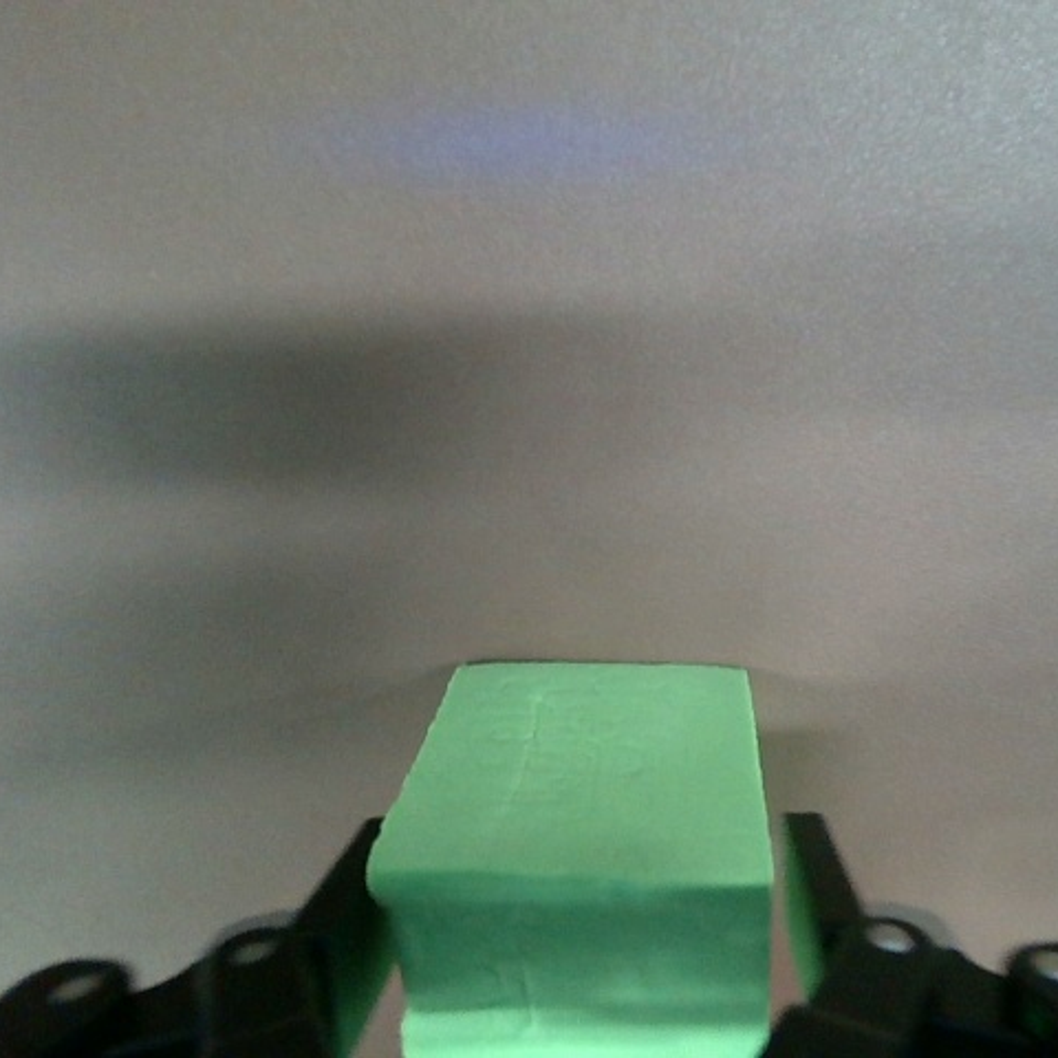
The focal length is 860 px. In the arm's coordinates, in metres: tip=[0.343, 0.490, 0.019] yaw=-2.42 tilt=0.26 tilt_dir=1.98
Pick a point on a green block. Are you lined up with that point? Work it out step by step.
Green block: pixel (571, 858)
Going straight down, the gripper lands at: (597, 842)
Offset right in the image ≈ 0.003 m
Offset up in the image ≈ 0.027 m
Image right, in the arm's axes = (cos(yaw), sin(yaw)) = (cos(-2.42), sin(-2.42)) = (-0.751, -0.661)
Image up, in the arm's axes = (-sin(yaw), cos(yaw)) = (0.661, -0.751)
Move = offset right × image right + offset up × image up = 0.003 × (-0.751, -0.661) + 0.027 × (0.661, -0.751) = (0.016, -0.022) m
Target = tip + move = (0.343, 0.490) + (0.016, -0.022) = (0.359, 0.468) m
Length of the move = √(0.016² + (-0.022)²) = 0.027 m
Lined up (within 0.02 m)? 0.027 ≥ 0.02, so no
